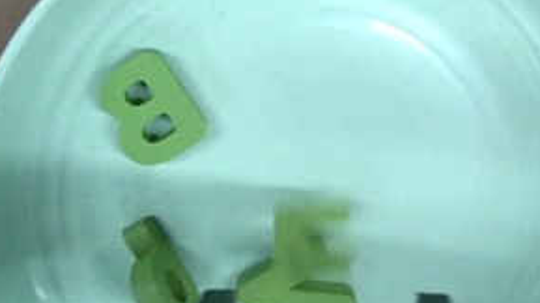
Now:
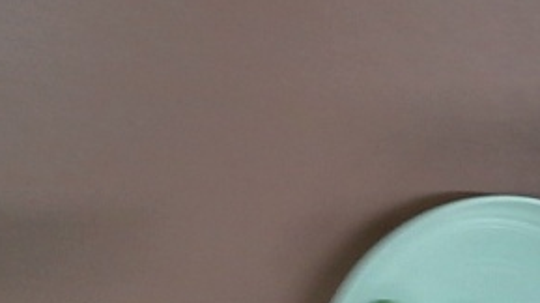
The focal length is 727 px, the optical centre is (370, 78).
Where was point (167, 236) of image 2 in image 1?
out of view
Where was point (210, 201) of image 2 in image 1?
out of view
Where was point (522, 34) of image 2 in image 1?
out of view
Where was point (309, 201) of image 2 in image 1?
out of view
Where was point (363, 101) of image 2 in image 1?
out of view
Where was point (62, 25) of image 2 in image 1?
out of view
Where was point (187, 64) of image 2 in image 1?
out of view
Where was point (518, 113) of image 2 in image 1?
out of view
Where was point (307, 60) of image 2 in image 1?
out of view
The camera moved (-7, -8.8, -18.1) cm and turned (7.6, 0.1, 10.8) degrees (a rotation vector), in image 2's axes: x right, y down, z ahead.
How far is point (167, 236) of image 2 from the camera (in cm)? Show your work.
Match in image 1: out of view, so can't triangulate
Estimated depth ≈ 37.9 cm
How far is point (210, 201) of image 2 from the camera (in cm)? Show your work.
Match in image 1: out of view, so can't triangulate
Estimated depth ≈ 38.3 cm
